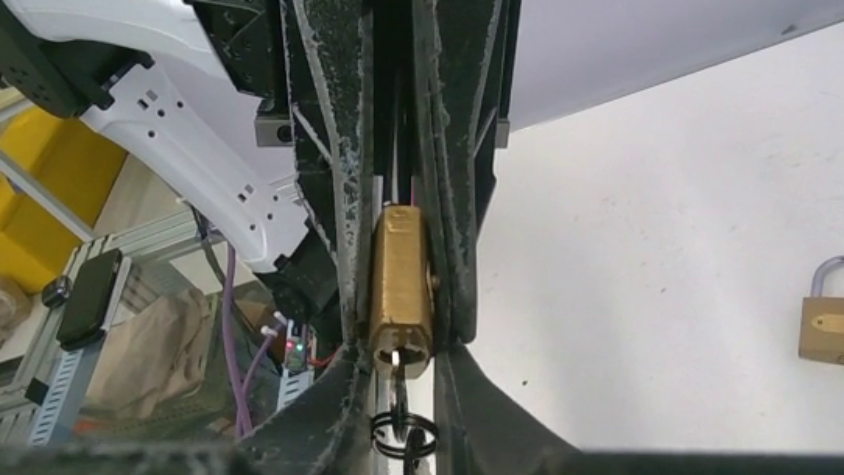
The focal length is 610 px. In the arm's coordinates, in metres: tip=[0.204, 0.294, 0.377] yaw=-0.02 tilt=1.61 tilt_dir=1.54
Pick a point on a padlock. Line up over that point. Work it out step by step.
Padlock: pixel (399, 281)
Where the gripper would land: (407, 340)
Offset right in the image ≈ 0.013 m
Offset up in the image ≈ -0.014 m (measured in the arm's xy plane; from this camera angle, the point appears above the landing spot)
Image right, in the arm's axes = (cos(yaw), sin(yaw)) = (cos(-0.02), sin(-0.02)) = (1.000, -0.020)
Image up, in the arm's axes = (-sin(yaw), cos(yaw)) = (0.020, 1.000)
Move = offset right · image right + offset up · image up = 0.013 · (1.000, -0.020) + (-0.014) · (0.020, 1.000) = (0.013, -0.014) m
Target = tip + move = (0.204, 0.294) + (0.013, -0.014) = (0.217, 0.280) m
Length of the move = √(0.013² + (-0.014)²) = 0.019 m
Lined up before the move (within 0.02 m)? 0.019 < 0.02, so yes
